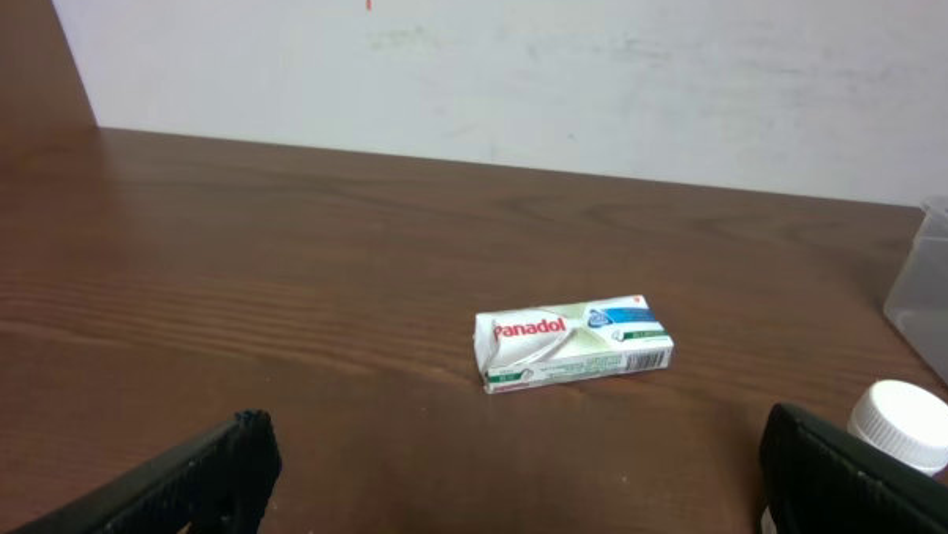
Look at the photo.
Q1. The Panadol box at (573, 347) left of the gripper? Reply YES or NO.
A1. NO.

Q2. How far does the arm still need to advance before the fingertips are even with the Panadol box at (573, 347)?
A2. 18.7 cm.

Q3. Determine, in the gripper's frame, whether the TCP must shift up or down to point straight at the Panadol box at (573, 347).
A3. Down.

